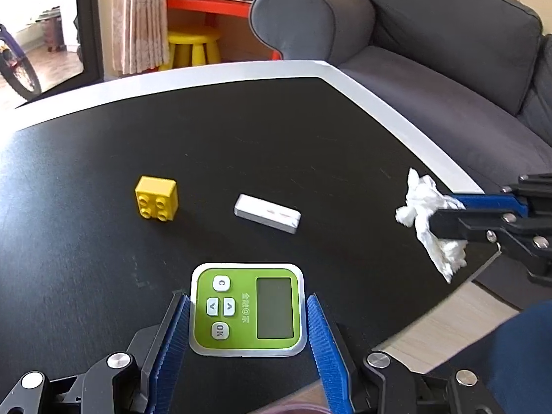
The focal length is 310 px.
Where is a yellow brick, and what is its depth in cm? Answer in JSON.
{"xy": [156, 195], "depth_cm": 24.5}
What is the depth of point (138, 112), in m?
0.390
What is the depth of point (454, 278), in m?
0.255
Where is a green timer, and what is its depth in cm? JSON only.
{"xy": [246, 308], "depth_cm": 11.8}
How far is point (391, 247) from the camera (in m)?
0.274
